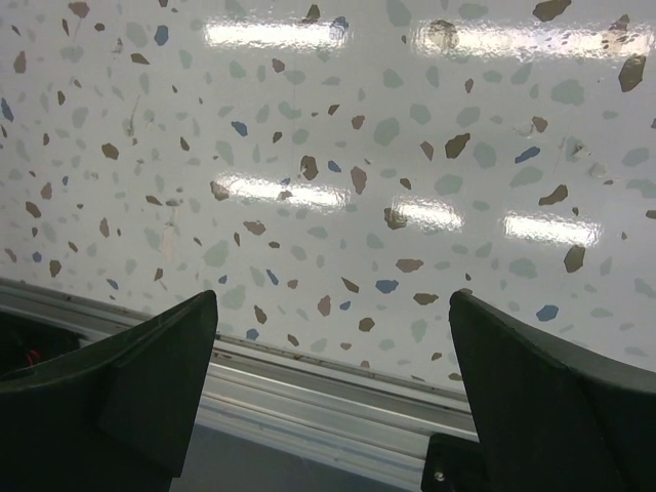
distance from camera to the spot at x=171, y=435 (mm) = 108
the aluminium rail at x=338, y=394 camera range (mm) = 381
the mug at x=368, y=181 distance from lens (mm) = not in view
